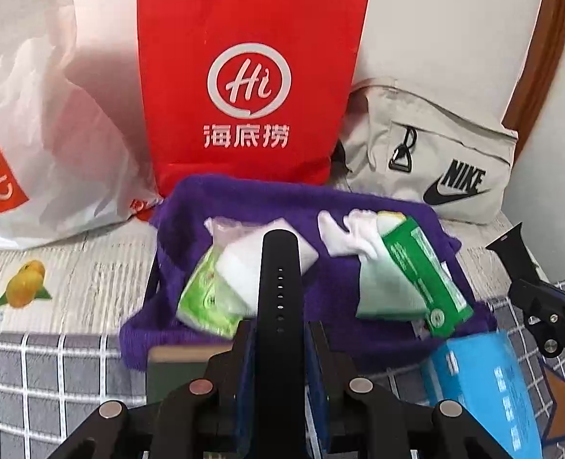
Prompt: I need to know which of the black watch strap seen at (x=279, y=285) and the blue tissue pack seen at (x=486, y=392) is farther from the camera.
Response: The blue tissue pack

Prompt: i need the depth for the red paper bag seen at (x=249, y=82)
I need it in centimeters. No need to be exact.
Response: About 28 cm

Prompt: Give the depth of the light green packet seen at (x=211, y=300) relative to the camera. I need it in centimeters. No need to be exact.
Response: About 23 cm

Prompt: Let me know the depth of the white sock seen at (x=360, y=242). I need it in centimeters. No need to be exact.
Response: About 28 cm

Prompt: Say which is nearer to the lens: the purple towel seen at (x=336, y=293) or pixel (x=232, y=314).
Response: Pixel (x=232, y=314)

